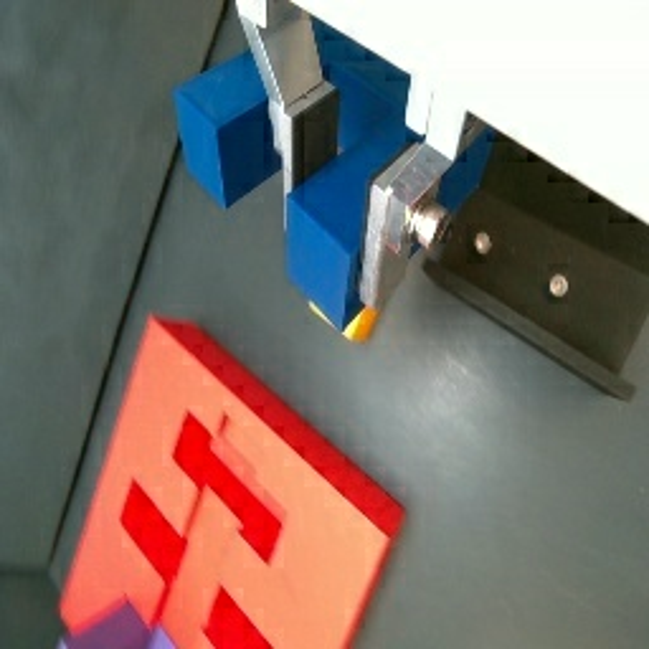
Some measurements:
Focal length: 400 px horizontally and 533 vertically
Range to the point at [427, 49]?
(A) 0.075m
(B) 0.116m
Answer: A
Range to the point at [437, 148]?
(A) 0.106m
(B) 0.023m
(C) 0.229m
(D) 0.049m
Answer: A
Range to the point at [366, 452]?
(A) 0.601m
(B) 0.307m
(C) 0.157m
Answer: B
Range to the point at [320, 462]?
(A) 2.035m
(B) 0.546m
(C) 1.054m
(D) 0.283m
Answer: D
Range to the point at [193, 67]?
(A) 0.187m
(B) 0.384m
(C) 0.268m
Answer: B
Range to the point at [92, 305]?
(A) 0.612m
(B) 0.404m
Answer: B
